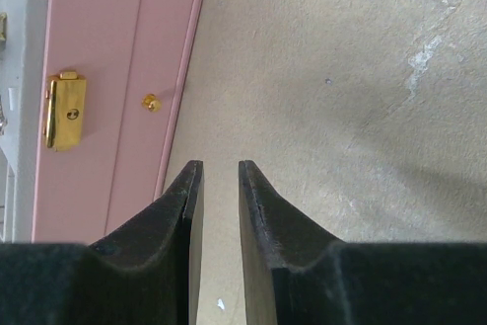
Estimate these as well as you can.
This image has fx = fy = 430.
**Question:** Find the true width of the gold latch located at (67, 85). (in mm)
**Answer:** 16 millimeters

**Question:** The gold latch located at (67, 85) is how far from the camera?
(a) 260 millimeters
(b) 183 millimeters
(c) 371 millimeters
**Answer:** (b)

